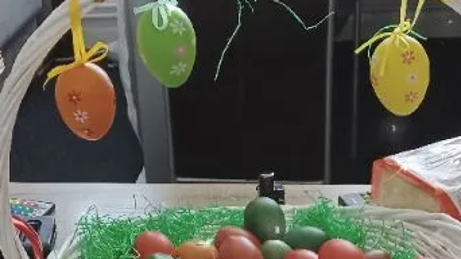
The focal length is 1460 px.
* **the yellow hanging egg at pixel 401,73 range from camera:** 104.9 centimeters
* **the hanging egg ornament at pixel 167,42 range from camera:** 102.3 centimeters
* **line length the yellow ribbon bow at pixel 401,26 to the yellow hanging egg at pixel 401,73:** 3.4 centimeters
* **closest between the orange dyed egg at pixel 86,101 and the spot at 442,174:** the orange dyed egg at pixel 86,101
* **closer: the spot at 387,231 or the yellow ribbon bow at pixel 401,26:** the yellow ribbon bow at pixel 401,26
* **sensor-to-spot at 392,236 distance:** 124.6 centimeters
* **distance from camera to the spot at 305,254:** 116.6 centimeters
